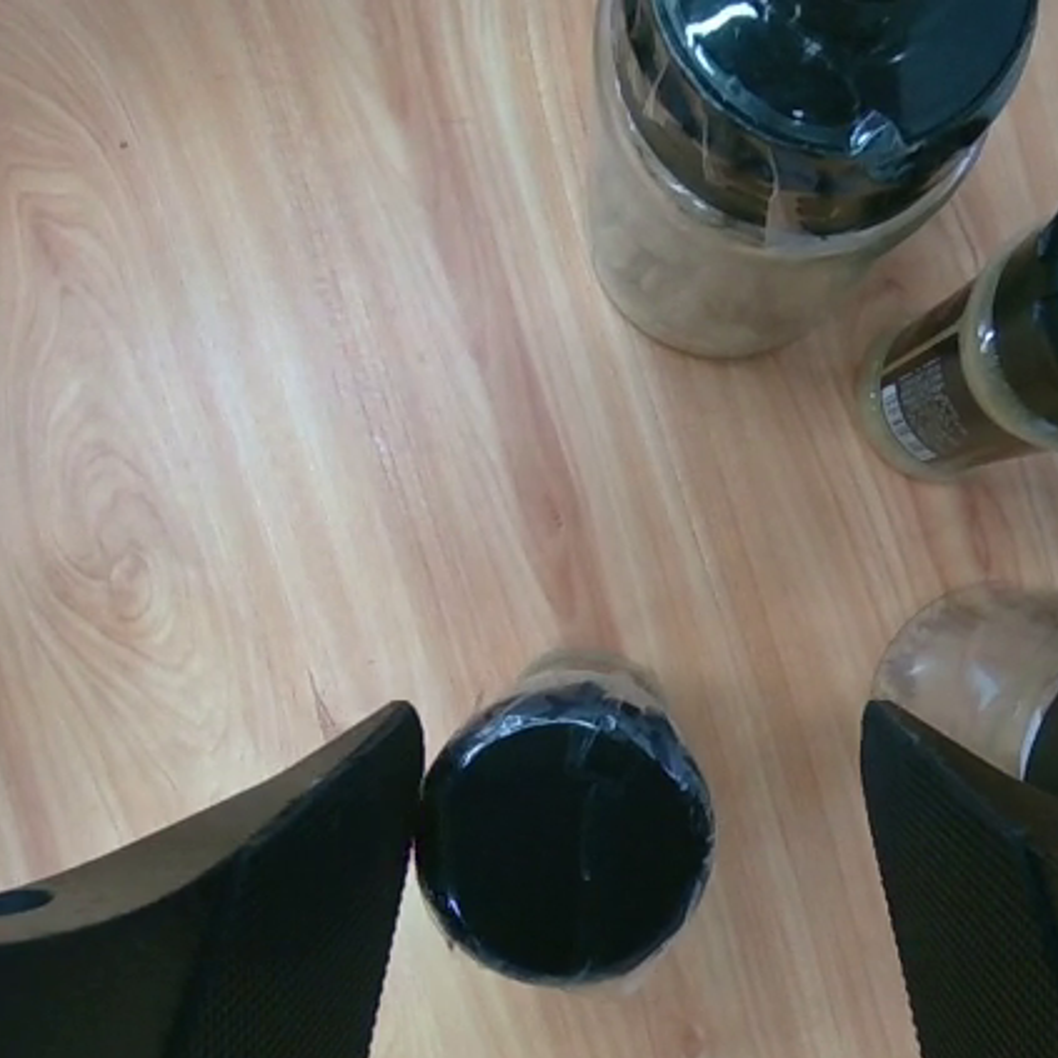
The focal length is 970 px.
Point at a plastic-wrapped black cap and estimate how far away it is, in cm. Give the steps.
Pixel: (814, 113)
Edges: (634, 117), (994, 117)
Span in the image = 994 - 634 = 360 px
Real span ≈ 5.0 cm
Distance from the camera = focal length * real span / span in the image = 970 * 5.0 / 360 = 13.5 cm
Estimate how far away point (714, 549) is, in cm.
23.5
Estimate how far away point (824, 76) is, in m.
0.122
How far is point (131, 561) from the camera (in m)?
0.226
